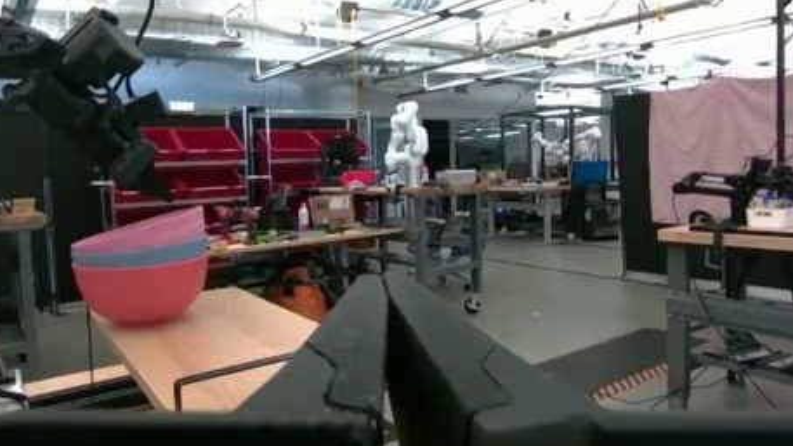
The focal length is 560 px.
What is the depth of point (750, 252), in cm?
228.7
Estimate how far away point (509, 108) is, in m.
6.092
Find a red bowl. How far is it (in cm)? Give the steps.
Location: (137, 297)
Edges: (82, 296), (201, 288)
Apparent span = √((201 − 82)² + (296 − 288)²) = 119 px
Physical span ≈ 12.9 cm
Depth = focal length × physical span ÷ apparent span = 560 × 12.9 ÷ 119 = 60.7 cm
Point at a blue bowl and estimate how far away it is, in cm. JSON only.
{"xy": [160, 255], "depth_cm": 58.6}
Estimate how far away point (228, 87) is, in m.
5.284
